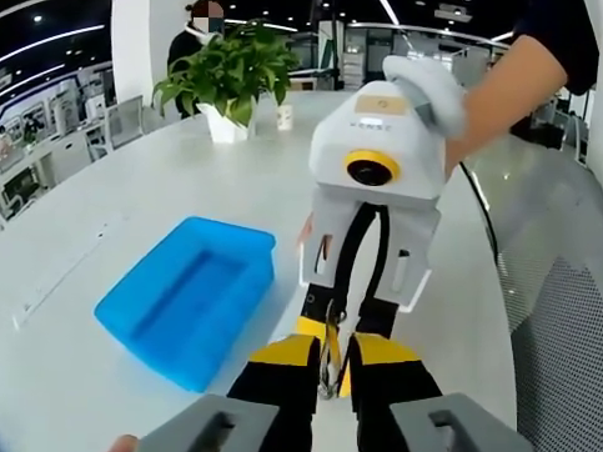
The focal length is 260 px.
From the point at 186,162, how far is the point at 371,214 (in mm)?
565

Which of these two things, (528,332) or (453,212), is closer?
(528,332)

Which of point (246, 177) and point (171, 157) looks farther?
point (171, 157)

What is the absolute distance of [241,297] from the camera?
0.724ft

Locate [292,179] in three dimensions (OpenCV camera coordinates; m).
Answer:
(-0.017, -0.085, 0.478)

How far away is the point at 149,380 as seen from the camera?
0.586 ft

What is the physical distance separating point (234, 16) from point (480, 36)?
205.31 inches

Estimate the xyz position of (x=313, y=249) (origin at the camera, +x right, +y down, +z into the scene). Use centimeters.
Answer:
(0.8, 1.5, 16.9)

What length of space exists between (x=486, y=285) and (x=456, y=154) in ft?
0.528

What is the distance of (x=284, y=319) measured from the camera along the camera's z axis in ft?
0.779

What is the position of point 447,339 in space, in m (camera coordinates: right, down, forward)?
(0.129, 0.105, 0.197)

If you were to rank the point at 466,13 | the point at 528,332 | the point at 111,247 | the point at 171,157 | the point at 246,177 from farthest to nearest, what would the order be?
the point at 466,13 → the point at 171,157 → the point at 246,177 → the point at 111,247 → the point at 528,332

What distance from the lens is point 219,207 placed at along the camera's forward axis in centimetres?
41.2

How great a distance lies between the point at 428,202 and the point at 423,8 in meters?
5.991

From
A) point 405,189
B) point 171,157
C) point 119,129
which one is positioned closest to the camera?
point 405,189

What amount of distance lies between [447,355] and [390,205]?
14.7 centimetres

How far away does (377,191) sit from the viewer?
14.6 centimetres

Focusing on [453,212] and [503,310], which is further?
[453,212]

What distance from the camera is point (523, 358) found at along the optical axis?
0.553 feet

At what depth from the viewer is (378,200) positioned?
0.155 metres

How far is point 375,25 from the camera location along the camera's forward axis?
14.195 ft

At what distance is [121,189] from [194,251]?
385 mm

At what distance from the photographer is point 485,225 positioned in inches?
12.90
